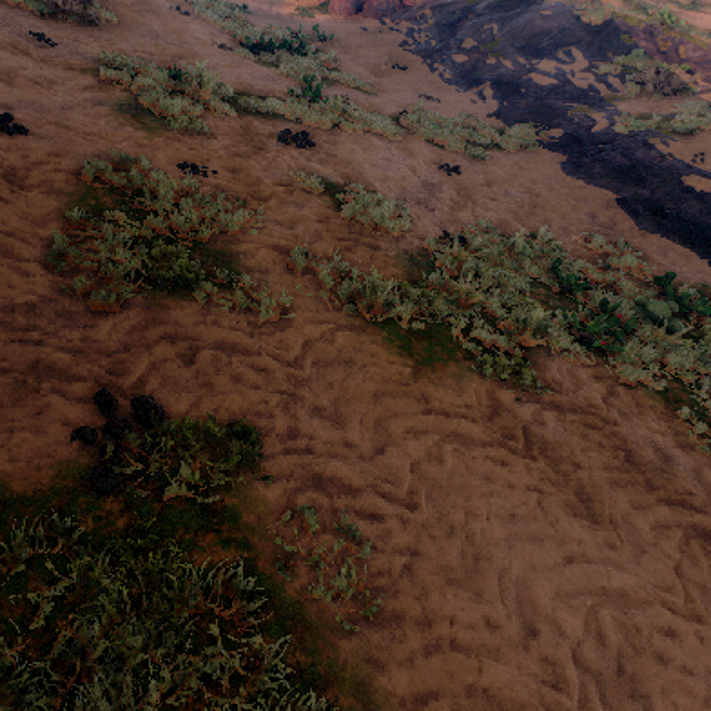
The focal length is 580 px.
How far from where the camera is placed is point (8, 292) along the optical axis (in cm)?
387

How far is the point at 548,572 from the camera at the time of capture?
3980 millimetres

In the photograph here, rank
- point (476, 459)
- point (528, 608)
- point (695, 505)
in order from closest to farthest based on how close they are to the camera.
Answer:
point (528, 608)
point (476, 459)
point (695, 505)

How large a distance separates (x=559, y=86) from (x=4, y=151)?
15.0 m

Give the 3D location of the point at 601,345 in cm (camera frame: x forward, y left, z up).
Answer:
(678, -262, 13)

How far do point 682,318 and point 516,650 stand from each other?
686cm

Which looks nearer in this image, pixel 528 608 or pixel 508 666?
pixel 508 666

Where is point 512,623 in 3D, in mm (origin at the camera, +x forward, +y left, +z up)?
(3539, -861, -1519)

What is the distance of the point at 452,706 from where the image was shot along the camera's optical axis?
300 cm

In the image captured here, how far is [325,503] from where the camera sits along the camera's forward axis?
363 cm

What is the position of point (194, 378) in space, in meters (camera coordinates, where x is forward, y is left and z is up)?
(4.07, 1.17, -0.16)

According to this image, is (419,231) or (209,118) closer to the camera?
(419,231)

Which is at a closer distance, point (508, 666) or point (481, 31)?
point (508, 666)

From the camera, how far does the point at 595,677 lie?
3.51m

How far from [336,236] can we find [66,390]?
416 centimetres

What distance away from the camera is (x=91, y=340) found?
392 centimetres

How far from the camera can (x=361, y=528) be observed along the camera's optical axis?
3589mm

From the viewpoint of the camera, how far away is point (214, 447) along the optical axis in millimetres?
3597

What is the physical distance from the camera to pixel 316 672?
2806mm

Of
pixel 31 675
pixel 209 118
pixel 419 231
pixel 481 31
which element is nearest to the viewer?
pixel 31 675

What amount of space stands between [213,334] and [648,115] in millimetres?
13723

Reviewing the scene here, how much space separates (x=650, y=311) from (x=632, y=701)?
5.96 metres

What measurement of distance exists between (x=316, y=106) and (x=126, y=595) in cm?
1062
